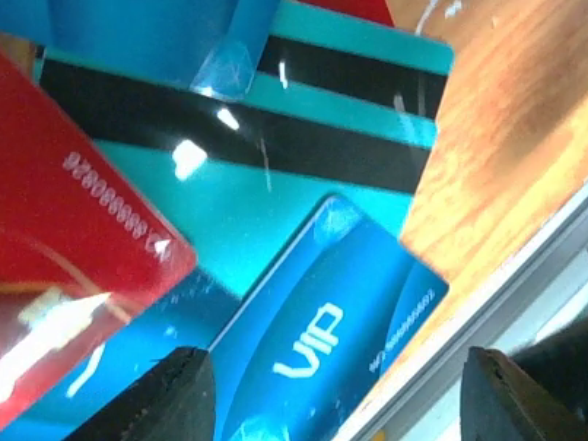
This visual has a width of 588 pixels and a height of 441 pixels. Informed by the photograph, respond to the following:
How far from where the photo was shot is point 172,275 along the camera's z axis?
11.9 centimetres

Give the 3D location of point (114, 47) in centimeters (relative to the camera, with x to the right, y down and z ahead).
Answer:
(-3.0, -2.9, 9.6)

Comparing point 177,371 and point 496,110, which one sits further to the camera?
point 496,110

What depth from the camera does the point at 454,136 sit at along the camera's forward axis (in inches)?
5.53

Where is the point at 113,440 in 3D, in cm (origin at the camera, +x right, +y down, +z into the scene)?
(-2.0, 2.4, 6.7)

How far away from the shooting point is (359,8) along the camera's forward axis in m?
0.114

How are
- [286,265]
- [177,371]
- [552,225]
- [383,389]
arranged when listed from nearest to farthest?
[177,371] → [286,265] → [383,389] → [552,225]

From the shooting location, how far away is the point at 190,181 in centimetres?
11.3

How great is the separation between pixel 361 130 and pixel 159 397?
7.2 cm

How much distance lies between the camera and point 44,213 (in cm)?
10.3

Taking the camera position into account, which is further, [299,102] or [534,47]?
[534,47]

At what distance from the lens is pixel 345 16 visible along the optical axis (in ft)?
0.371

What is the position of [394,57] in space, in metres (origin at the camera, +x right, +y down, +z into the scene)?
(0.022, -0.036, 0.122)

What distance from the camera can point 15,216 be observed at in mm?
101

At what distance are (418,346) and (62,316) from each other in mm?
99

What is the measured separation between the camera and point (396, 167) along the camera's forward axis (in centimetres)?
13.4

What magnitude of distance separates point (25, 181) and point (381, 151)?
0.239 ft

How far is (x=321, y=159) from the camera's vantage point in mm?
124

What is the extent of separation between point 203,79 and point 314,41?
2.4 cm

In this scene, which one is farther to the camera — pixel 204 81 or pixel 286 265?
pixel 286 265

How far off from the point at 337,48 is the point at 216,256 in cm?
5.0

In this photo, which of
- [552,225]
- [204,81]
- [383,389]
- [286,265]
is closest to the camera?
[204,81]
